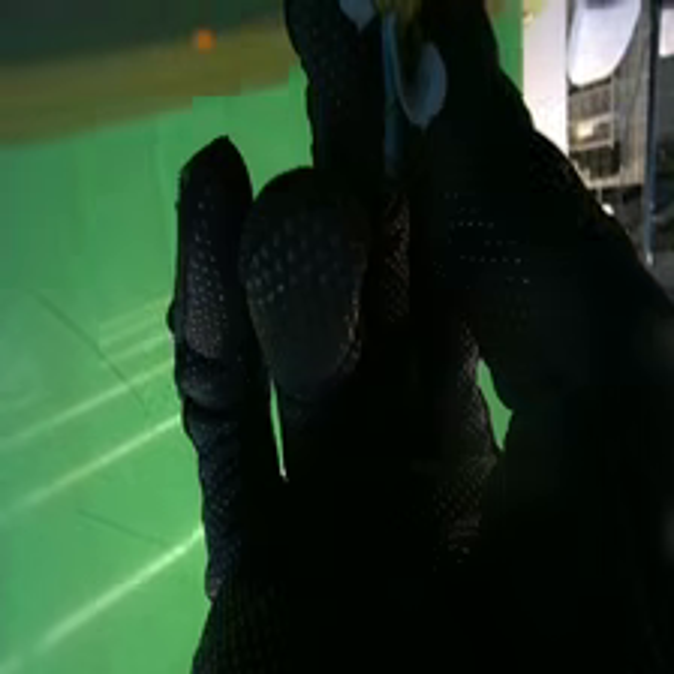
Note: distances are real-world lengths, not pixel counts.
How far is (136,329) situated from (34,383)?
0.546ft

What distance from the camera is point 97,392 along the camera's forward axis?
2.128 ft

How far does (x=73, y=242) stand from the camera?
24.31 inches

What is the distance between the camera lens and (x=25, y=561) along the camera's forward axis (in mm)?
605

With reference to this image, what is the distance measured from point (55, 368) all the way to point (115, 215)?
0.618 feet

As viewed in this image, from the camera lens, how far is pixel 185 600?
29.32 inches

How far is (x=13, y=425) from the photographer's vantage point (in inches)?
23.20

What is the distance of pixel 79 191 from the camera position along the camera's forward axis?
2.016 ft

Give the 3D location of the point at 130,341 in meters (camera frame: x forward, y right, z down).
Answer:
(0.667, -0.414, 0.008)

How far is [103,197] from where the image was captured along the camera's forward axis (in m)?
0.634

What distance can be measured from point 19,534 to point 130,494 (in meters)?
0.168

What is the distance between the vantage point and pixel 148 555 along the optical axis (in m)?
0.705

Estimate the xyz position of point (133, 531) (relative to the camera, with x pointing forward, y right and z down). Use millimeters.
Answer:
(690, -423, 227)

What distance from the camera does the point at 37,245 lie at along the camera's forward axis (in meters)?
0.590

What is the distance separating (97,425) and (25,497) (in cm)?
12.3

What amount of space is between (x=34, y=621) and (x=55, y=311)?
32.0cm

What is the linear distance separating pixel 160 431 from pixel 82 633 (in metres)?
0.252

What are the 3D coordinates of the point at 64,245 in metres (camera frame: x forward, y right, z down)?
(0.611, -0.501, -0.091)
